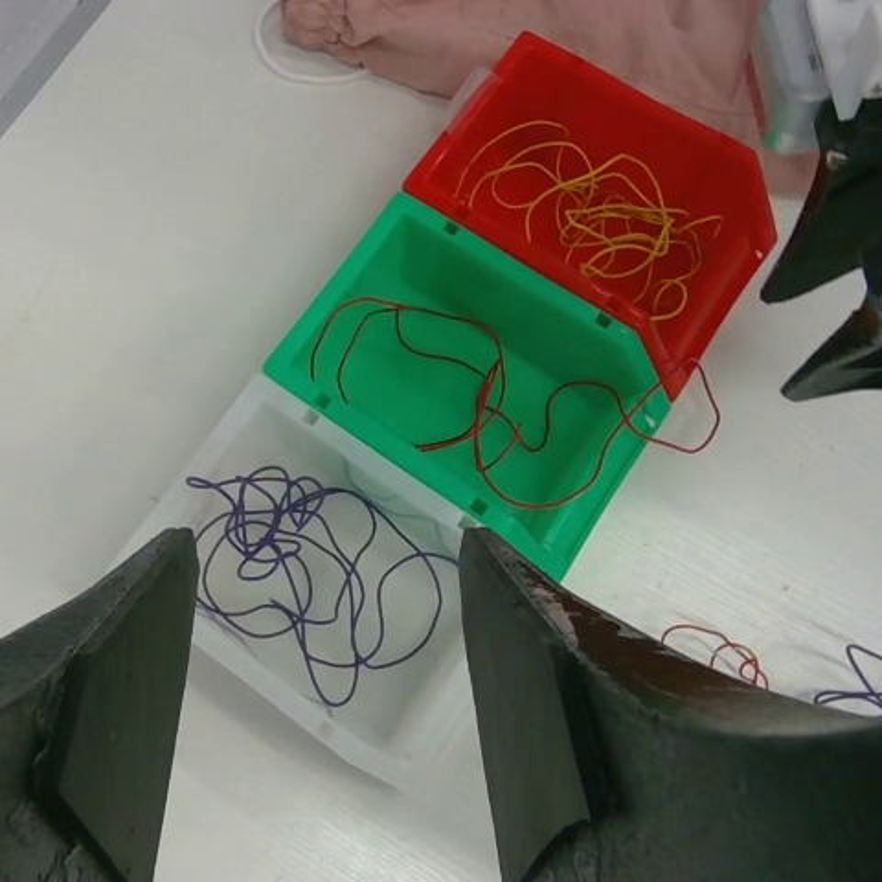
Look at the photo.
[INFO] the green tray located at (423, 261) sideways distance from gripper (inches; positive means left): -2
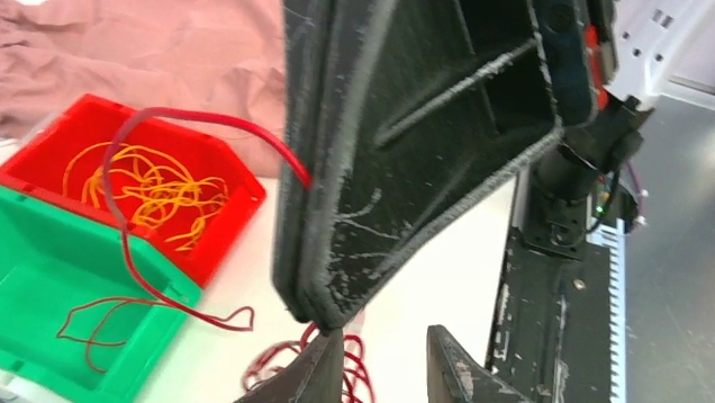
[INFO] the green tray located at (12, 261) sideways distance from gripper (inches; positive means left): 13
